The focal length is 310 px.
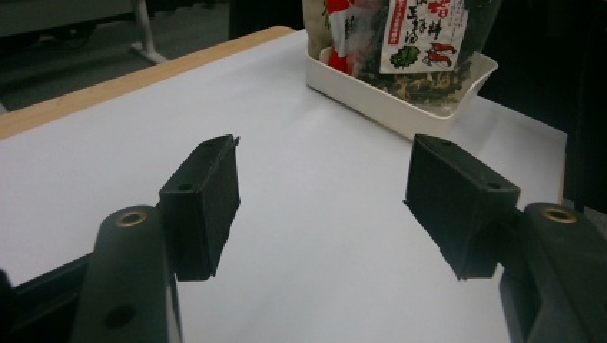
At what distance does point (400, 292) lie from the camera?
259mm

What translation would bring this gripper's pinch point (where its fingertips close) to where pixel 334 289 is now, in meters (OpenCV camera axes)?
(0.020, 0.101, 0.145)

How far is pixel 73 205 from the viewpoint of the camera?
0.900ft

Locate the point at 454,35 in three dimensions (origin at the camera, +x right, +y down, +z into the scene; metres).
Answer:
(0.182, -0.165, 0.372)

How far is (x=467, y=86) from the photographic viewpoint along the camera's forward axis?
414 mm

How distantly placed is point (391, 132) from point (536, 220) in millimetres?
368

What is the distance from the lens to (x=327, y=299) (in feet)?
0.807

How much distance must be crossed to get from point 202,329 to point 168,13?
2571 mm

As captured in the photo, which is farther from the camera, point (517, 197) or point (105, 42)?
point (105, 42)

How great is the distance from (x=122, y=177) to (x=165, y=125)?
9.2 cm

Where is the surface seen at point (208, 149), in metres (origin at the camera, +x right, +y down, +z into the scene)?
(-0.030, -0.007, 0.096)

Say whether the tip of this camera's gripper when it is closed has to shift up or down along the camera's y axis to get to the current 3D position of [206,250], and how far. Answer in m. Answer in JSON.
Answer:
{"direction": "down", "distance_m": 0.025}

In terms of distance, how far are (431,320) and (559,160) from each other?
346 mm

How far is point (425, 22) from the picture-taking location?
36.5cm

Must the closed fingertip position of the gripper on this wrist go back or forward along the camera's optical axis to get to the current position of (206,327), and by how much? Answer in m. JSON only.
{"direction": "forward", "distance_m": 0.111}

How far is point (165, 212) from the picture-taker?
0.075m

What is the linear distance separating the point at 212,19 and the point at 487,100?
7.566 feet

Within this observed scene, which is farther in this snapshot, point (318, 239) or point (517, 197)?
point (318, 239)

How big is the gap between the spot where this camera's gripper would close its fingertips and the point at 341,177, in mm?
243

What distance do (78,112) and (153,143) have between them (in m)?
0.110

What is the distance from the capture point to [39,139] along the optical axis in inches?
12.78

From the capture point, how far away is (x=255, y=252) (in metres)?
0.266

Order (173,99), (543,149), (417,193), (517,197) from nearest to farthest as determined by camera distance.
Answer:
(517,197) < (417,193) < (173,99) < (543,149)

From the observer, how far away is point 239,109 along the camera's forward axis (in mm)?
414

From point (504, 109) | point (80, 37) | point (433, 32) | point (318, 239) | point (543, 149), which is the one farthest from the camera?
point (80, 37)

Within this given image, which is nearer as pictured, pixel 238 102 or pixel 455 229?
pixel 455 229

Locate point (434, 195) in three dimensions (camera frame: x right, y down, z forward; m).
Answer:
(0.040, 0.007, 0.094)
